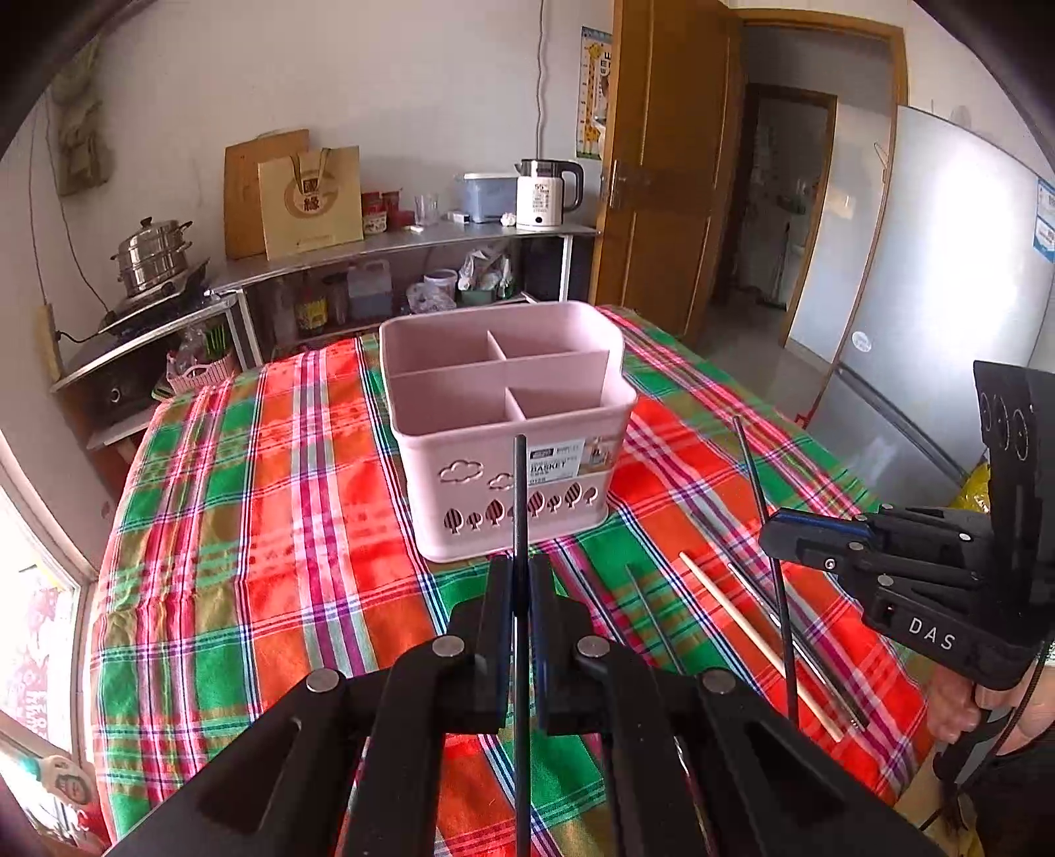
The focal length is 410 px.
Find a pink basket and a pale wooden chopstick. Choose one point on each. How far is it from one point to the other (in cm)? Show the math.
Pink basket: at (462, 455), depth ≈ 22.2 cm
Pale wooden chopstick: at (759, 640), depth ≈ 22.5 cm
Gap across the image ≈ 23.3 cm
Depth gap = 22.5 - 22.2 = 0.3 cm
Total distance = sqrt(gap across the image^2 + depth gap^2) = sqrt(23.3^2 + 0.3^2) = 23.3 cm
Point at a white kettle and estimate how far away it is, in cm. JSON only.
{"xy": [544, 195], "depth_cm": 102.4}
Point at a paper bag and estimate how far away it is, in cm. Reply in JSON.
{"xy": [310, 202], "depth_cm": 88.2}
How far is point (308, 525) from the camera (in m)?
0.282
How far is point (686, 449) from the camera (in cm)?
37.3
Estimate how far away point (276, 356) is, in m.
1.193
